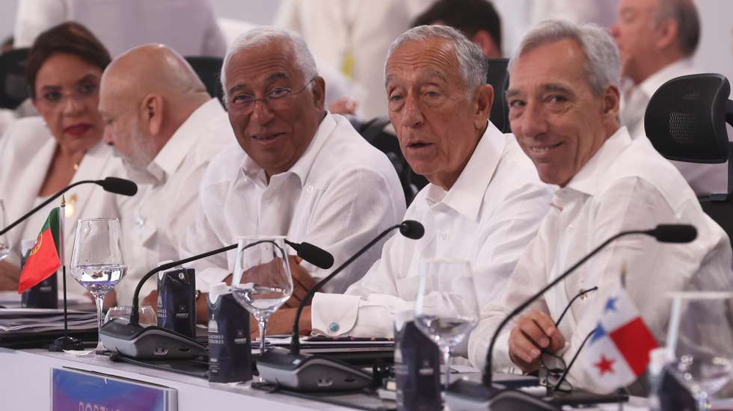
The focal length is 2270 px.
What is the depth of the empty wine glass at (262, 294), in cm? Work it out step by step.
Edges: (259, 236), (262, 353)
Actual size ~ 21.6 cm
Size in the image = sqrt((262 - 259)**2 + (353 - 236)**2) = 117 px
Depth = focal length * actual size / size in the image = 2270 * 21.6 / 117 = 419.1 cm
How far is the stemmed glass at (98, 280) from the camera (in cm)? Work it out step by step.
Edges: (99, 218), (99, 330)
Actual size ~ 26.7 cm
Size in the image = 330 - 218 = 112 px
Depth = focal length * actual size / size in the image = 2270 * 26.7 / 112 = 541.2 cm
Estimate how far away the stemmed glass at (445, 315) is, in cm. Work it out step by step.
Edges: (445, 259), (445, 385)
Actual size ~ 20.0 cm
Size in the image = 385 - 259 = 126 px
Depth = focal length * actual size / size in the image = 2270 * 20.0 / 126 = 360.3 cm
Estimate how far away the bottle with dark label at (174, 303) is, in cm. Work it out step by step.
Edges: (181, 267), (182, 335)
Actual size ~ 15.5 cm
Size in the image = sqrt((182 - 181)**2 + (335 - 267)**2) = 68 px
Depth = focal length * actual size / size in the image = 2270 * 15.5 / 68 = 517.4 cm
